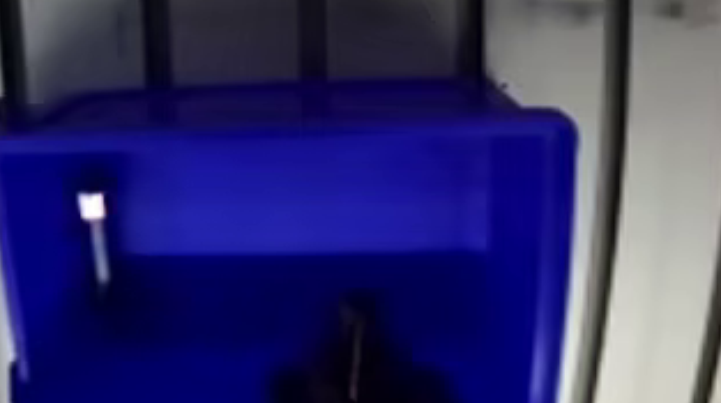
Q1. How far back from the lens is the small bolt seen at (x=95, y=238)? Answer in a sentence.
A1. The small bolt seen at (x=95, y=238) sits 281 millimetres from the camera.

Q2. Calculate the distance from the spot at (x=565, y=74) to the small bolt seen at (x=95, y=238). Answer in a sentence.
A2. The distance of the spot at (x=565, y=74) from the small bolt seen at (x=95, y=238) is about 163 millimetres.

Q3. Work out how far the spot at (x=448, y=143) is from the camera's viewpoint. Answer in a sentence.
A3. The distance between the lens and the spot at (x=448, y=143) is 284 millimetres.

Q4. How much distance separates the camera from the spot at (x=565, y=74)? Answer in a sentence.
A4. The range from the camera to the spot at (x=565, y=74) is 283 millimetres.

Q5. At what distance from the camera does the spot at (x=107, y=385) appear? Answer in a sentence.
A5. The spot at (x=107, y=385) appears at a camera distance of 263 millimetres.

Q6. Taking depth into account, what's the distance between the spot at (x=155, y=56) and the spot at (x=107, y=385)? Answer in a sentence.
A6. distance from the spot at (x=155, y=56) to the spot at (x=107, y=385) is roughly 107 millimetres

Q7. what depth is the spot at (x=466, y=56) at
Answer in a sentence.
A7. The spot at (x=466, y=56) appears at a camera distance of 286 millimetres.

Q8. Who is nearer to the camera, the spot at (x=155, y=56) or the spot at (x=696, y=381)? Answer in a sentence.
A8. Of the spot at (x=155, y=56) and the spot at (x=696, y=381), the lower depth value goes to the spot at (x=155, y=56).

